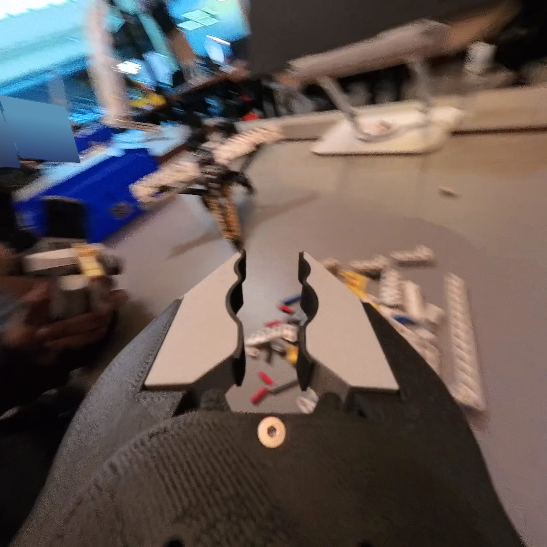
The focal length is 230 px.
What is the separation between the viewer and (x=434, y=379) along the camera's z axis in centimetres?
6.5

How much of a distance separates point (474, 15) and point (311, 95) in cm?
200.3

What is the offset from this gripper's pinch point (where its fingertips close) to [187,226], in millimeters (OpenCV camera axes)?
(-158, -72, 272)

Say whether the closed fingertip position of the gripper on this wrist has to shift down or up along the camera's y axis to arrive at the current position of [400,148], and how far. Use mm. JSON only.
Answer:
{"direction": "up", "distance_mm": 189}

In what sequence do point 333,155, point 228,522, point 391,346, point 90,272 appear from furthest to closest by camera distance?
point 333,155 → point 90,272 → point 391,346 → point 228,522

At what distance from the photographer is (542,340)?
154mm

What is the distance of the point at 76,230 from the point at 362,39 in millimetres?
448

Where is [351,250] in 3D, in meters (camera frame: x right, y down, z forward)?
(0.089, -0.026, 0.261)

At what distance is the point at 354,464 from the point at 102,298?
277 millimetres

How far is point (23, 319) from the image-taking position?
22.7cm

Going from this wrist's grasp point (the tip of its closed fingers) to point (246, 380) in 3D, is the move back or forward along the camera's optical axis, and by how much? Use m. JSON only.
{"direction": "forward", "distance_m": 0.045}

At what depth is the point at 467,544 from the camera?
3.7cm

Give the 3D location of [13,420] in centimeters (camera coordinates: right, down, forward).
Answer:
(-32.5, 18.5, 28.7)

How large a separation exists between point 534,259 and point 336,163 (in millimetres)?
312

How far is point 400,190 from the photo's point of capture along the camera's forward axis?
1.010 ft

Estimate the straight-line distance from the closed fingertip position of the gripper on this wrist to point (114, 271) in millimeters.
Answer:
209

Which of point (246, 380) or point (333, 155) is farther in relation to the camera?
point (333, 155)

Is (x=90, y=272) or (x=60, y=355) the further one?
(x=60, y=355)

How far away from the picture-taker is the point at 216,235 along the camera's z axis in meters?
0.376

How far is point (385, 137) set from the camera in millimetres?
416

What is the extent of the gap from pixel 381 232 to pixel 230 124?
0.657 metres

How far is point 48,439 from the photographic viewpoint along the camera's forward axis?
253 mm

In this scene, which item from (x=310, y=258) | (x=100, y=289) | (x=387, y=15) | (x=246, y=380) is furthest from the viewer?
(x=387, y=15)

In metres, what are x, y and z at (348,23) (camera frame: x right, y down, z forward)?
(0.100, -0.335, 0.308)

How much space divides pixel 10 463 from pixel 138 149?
59.2cm

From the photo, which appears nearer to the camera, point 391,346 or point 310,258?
point 391,346

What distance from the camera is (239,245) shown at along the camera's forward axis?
336 millimetres
